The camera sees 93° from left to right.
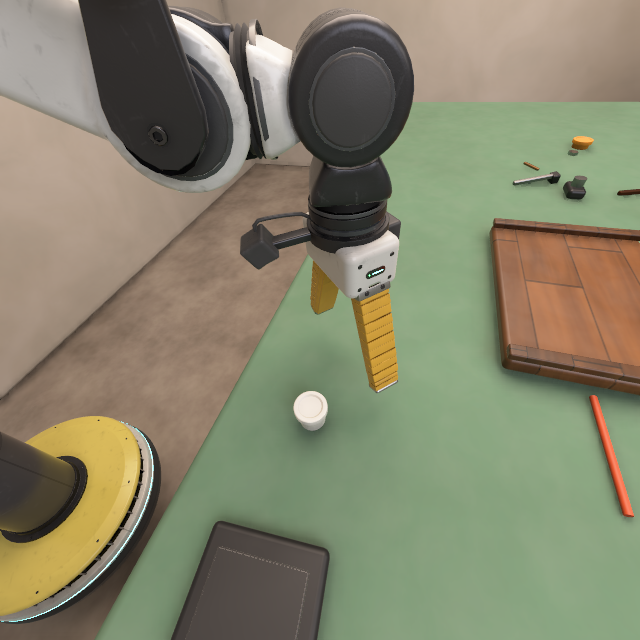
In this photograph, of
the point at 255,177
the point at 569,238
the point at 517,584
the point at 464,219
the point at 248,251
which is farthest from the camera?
the point at 255,177

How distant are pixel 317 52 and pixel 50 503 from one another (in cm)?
102.4

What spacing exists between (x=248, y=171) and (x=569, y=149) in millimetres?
2526

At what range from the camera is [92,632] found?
0.803 meters

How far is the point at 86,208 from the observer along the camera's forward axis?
1.497 m

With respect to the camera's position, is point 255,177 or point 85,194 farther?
point 255,177

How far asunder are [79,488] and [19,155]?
4.312 feet

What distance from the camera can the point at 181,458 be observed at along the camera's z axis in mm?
1092

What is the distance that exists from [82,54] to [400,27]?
2.560 meters

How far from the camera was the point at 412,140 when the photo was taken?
100.5 centimetres

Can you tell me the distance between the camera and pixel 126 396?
128.0 centimetres

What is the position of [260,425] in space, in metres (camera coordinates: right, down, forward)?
(-0.075, 0.133, 0.382)

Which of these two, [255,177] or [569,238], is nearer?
[569,238]

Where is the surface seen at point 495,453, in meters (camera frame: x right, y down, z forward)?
(0.197, 0.150, 0.341)

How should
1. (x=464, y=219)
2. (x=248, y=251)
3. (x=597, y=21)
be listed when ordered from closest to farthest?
(x=248, y=251) → (x=464, y=219) → (x=597, y=21)

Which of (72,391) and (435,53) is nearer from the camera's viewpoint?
(72,391)

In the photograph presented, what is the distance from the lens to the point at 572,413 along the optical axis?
36.5 cm

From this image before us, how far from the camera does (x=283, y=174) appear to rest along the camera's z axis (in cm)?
269.9

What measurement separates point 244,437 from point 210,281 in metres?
1.531

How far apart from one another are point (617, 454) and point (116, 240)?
6.772ft

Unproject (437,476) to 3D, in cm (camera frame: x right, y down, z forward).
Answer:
(12.8, 17.0, 33.0)

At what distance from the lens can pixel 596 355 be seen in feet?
1.271

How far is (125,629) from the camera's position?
0.266m
